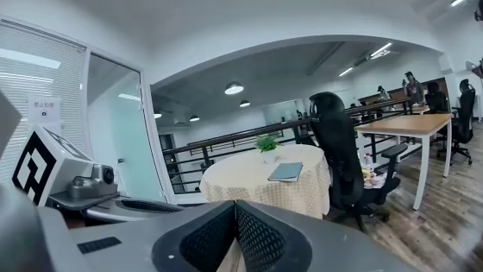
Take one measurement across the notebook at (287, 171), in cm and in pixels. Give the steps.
True span: about 15.4 cm
Opposite edges: (272, 171), (301, 171)
Apparent span = 301 - 272 = 29 px
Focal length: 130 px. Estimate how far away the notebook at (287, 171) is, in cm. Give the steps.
Depth = focal length * true span / apparent span = 130 * 15.4 / 29 = 69.0 cm
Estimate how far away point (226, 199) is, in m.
0.687
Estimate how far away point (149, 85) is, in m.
1.843
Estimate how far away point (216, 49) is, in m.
1.690
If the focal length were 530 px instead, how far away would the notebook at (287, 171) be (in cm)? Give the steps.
Depth = focal length * true span / apparent span = 530 * 15.4 / 29 = 281.4 cm
